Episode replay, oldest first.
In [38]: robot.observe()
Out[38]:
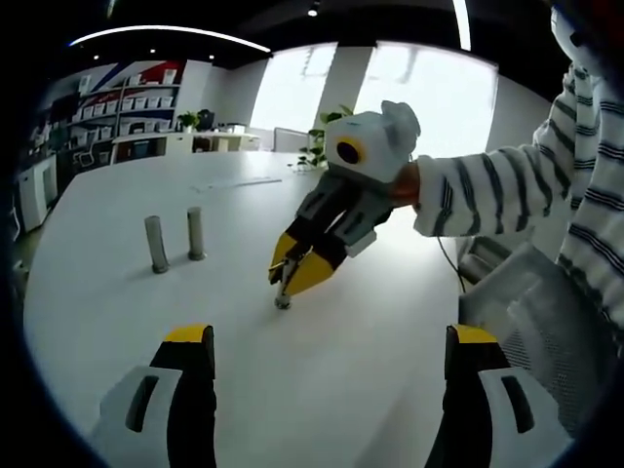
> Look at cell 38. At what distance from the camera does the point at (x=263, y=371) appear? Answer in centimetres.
13.7cm
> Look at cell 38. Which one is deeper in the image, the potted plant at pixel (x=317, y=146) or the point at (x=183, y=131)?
the point at (x=183, y=131)
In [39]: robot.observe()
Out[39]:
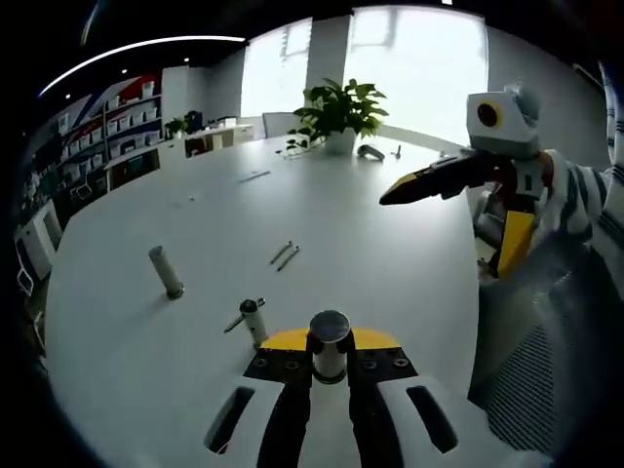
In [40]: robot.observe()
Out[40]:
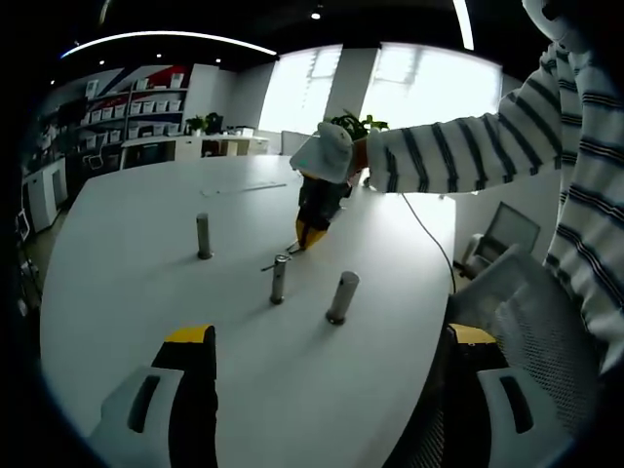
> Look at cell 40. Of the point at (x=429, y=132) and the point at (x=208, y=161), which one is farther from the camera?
the point at (x=208, y=161)
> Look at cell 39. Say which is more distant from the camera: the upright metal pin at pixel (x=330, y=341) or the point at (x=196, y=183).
the point at (x=196, y=183)
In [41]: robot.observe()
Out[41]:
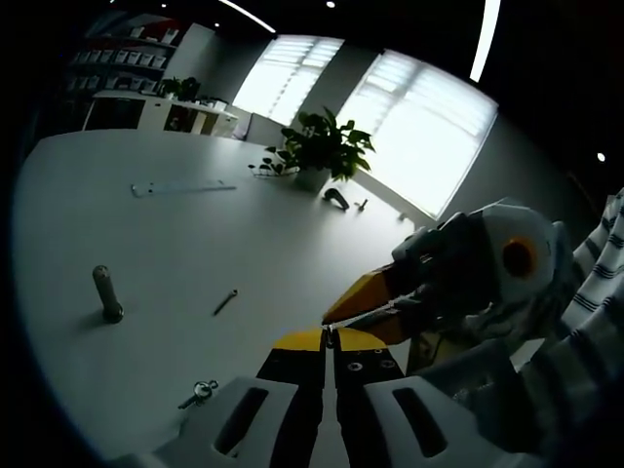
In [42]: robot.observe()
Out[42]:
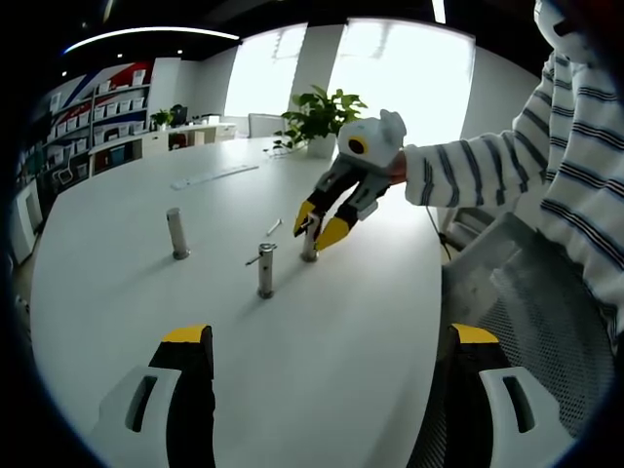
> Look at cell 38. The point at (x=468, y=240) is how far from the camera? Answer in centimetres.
123.3cm
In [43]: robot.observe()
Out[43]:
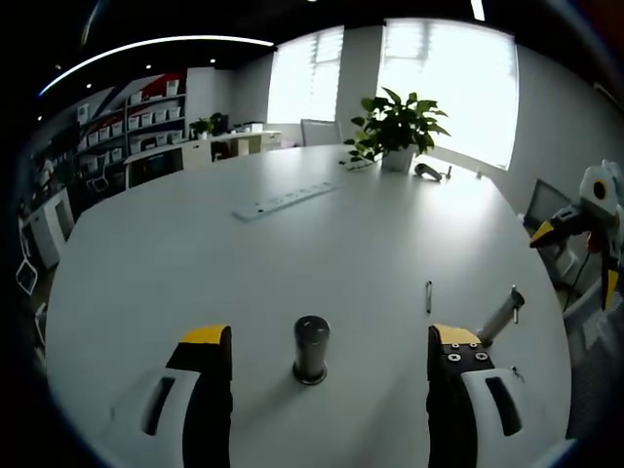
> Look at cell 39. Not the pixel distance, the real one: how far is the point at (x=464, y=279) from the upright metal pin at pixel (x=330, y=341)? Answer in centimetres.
26.4cm
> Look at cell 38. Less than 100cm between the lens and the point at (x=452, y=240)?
yes
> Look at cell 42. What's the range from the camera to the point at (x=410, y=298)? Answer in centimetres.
24.9cm
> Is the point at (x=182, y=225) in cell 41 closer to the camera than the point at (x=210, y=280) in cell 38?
no
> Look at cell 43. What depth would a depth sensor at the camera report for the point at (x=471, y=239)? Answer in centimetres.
34.4cm
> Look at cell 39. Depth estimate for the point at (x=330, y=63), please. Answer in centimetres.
203.8cm
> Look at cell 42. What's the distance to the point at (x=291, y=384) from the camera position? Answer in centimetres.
13.7cm
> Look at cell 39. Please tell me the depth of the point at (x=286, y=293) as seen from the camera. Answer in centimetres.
22.3cm
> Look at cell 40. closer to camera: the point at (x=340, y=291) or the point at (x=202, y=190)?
the point at (x=340, y=291)
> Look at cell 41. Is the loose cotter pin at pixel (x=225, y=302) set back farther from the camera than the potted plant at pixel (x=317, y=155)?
no
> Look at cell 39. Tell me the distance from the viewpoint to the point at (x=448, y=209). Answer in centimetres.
46.8cm
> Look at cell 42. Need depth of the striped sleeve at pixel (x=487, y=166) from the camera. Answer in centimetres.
23.6cm
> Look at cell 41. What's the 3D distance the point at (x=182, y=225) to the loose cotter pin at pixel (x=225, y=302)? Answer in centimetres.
17.1cm
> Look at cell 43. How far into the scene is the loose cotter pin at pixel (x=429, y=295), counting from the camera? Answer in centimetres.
21.3cm
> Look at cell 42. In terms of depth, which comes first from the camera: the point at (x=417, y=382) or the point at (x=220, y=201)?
the point at (x=417, y=382)
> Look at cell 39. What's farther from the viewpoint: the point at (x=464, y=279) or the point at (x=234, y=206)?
the point at (x=234, y=206)
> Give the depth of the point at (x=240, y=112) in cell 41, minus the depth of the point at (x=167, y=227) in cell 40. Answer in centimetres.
287.2cm
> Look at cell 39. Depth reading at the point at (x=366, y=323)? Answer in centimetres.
19.7cm
